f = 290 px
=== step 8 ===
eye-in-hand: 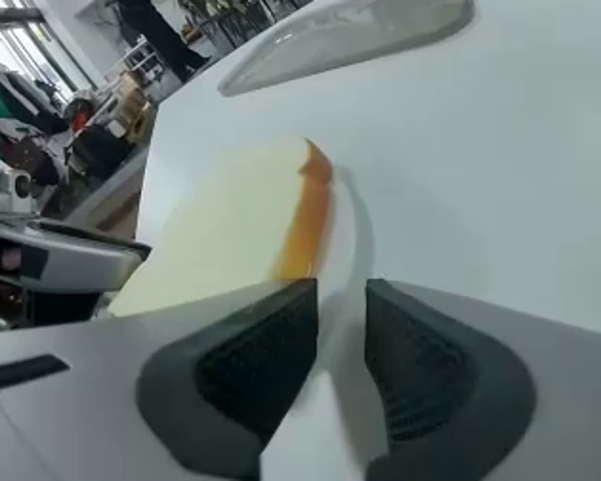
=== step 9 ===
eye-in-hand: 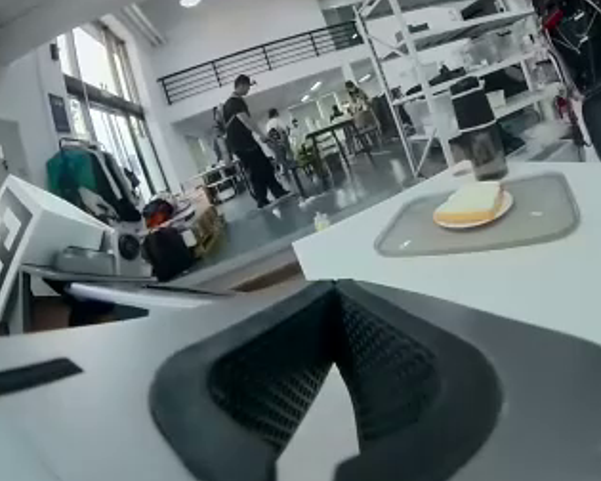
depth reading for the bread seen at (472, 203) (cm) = 48.7
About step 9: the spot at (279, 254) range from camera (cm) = 263.0
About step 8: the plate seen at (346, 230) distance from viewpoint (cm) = 15.9
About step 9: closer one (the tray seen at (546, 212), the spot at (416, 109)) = tray seen at (546, 212)
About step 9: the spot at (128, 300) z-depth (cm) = 14.9
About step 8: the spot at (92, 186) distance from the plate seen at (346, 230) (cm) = 291.2
